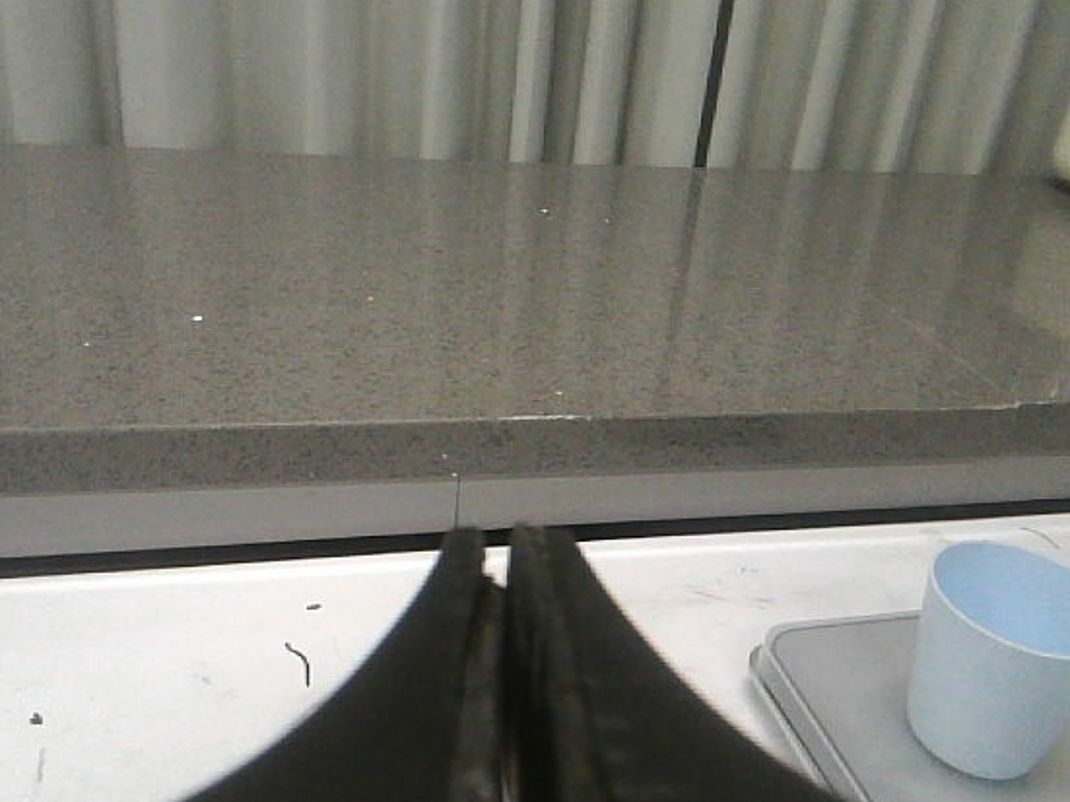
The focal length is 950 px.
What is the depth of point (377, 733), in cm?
7.0
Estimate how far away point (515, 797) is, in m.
0.091
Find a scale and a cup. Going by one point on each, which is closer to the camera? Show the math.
Scale: pixel (834, 676), depth ≈ 47.0 cm
Cup: pixel (981, 705), depth ≈ 39.6 cm
Compare the depths: 39.6 < 47.0
Closer to the camera: cup
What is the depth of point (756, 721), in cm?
48.9
